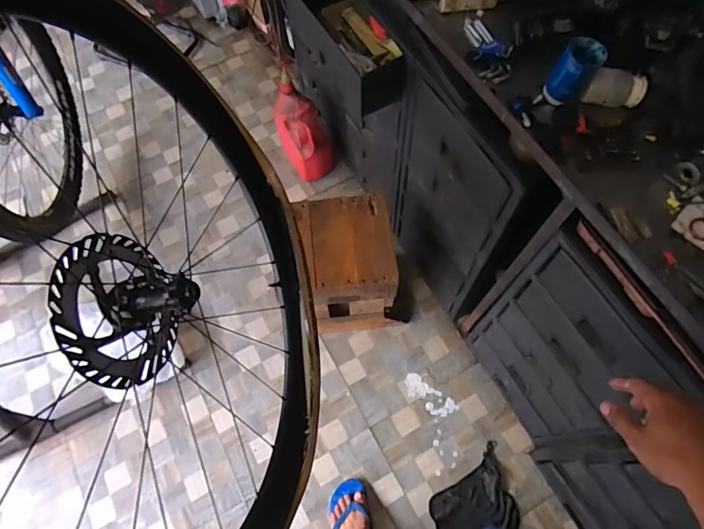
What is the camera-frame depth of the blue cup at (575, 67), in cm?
69.1
